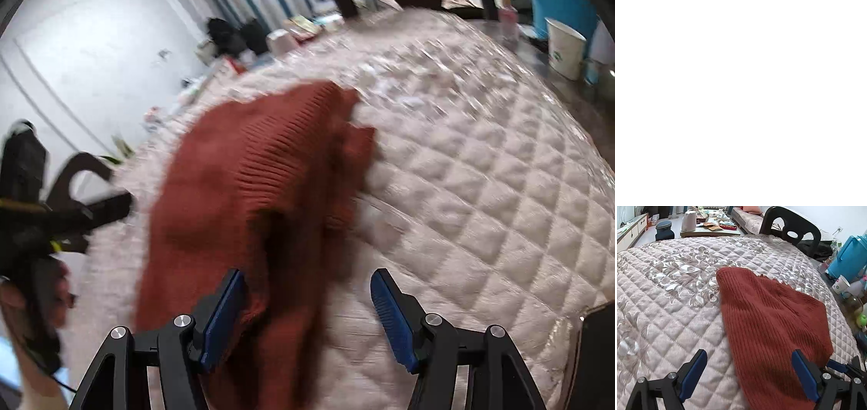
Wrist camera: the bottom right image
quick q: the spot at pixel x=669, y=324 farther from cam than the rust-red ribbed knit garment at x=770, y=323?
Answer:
yes
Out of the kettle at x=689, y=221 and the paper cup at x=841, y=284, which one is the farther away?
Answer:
the kettle
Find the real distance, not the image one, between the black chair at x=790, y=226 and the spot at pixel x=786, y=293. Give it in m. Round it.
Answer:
0.46 m
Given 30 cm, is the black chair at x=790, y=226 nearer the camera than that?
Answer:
no
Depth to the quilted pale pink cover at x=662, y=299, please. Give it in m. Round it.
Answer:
0.18 m
